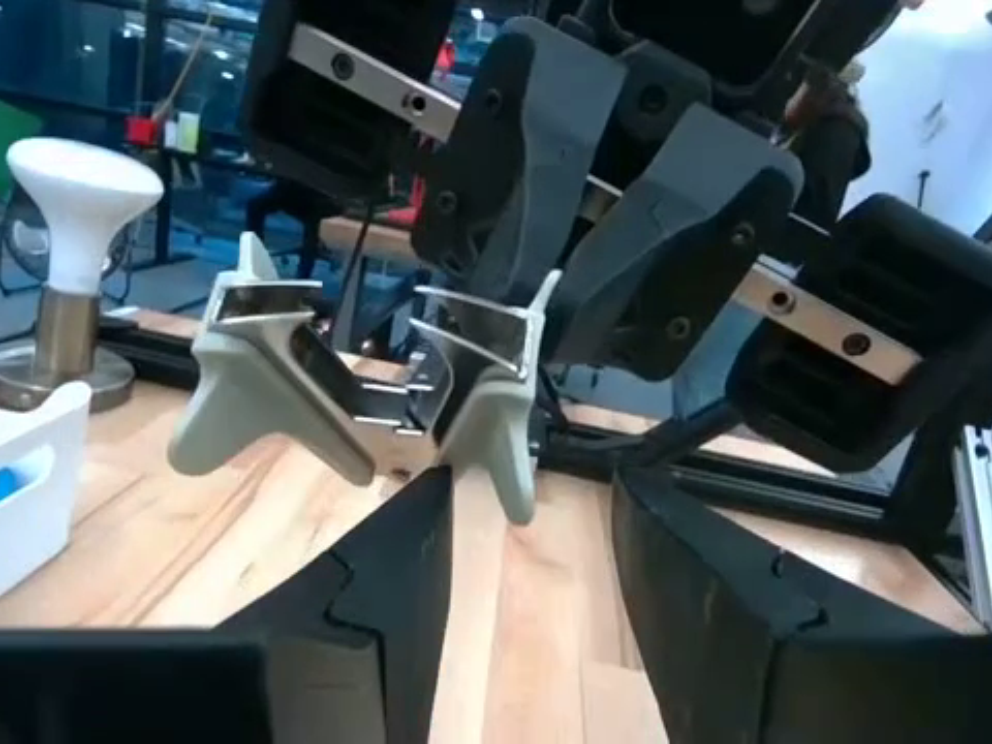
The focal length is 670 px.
Should the TCP slide left or right to align with the white staple remover at (364,393)?
[A] left
[B] right
[A] left
